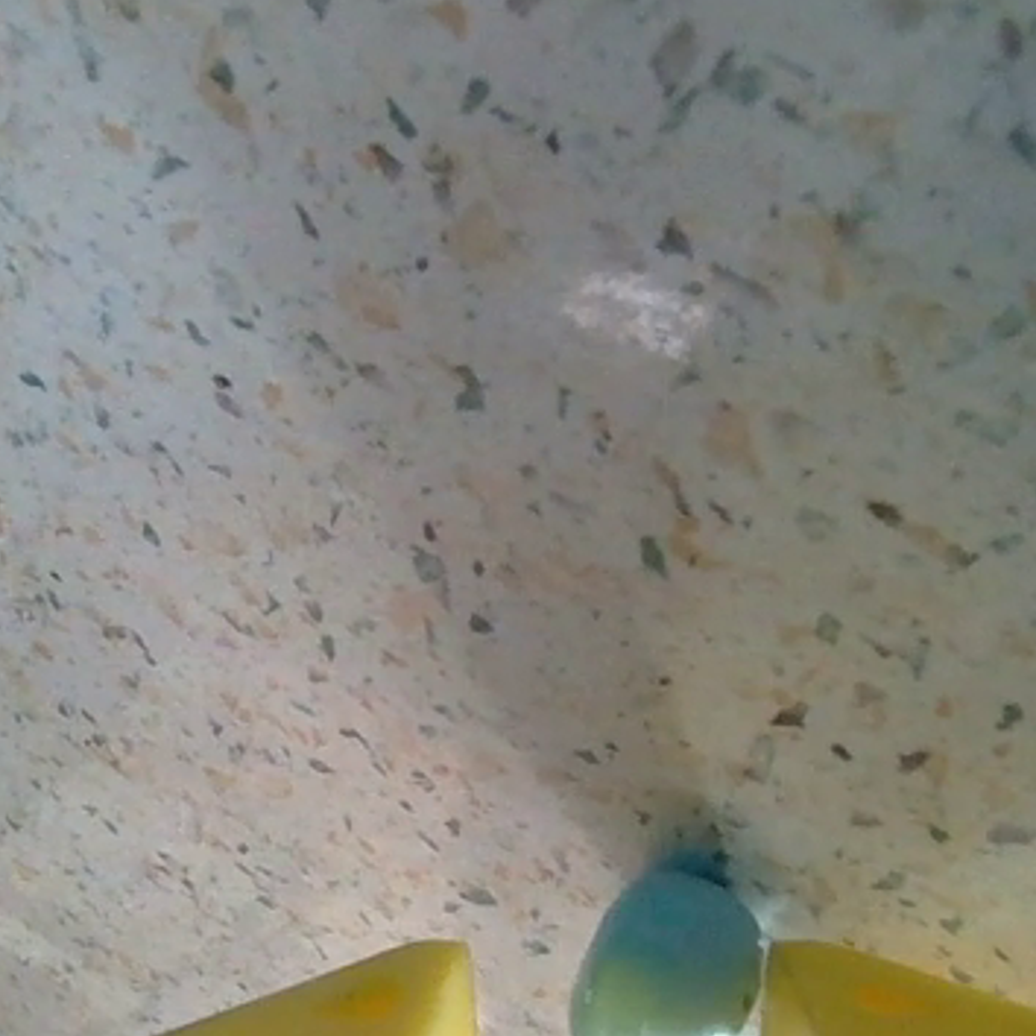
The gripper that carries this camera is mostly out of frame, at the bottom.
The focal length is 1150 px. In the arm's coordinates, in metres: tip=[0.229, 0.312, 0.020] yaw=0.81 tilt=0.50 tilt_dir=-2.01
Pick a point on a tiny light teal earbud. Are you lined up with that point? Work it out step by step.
Tiny light teal earbud: at (665, 999)
Where the gripper would land: (618, 999)
Gap right in the picture ≈ 0.005 m
Gap up in the picture ≈ 0.005 m
Picture right, in the arm's axes = (cos(yaw), sin(yaw)) = (cos(0.81), sin(0.81)) = (0.689, 0.724)
Picture up, in the arm's axes = (-sin(yaw), cos(yaw)) = (-0.724, 0.689)
Move = gap right × picture right + gap up × picture up = 0.005 × (0.689, 0.724) + 0.005 × (-0.724, 0.689) = (0.000, 0.007) m
Target = tip + move = (0.229, 0.312) + (0.000, 0.007) = (0.229, 0.319) m
Distance to move = √(0.000² + 0.007²) = 0.007 m
Lined up (within 0.02 m)? 0.007 < 0.02, so yes
